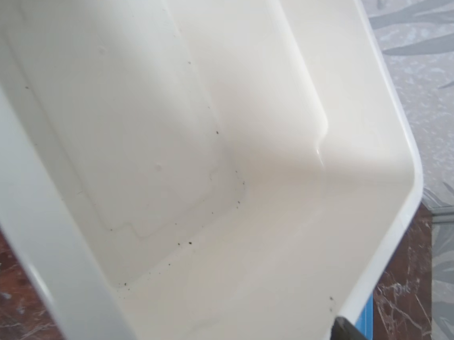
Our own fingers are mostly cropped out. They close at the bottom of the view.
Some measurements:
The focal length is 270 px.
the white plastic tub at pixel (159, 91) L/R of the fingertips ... Left.
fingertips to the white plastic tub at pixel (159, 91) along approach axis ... 8.7 inches.
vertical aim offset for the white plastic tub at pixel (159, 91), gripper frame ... Up 1.6 inches.
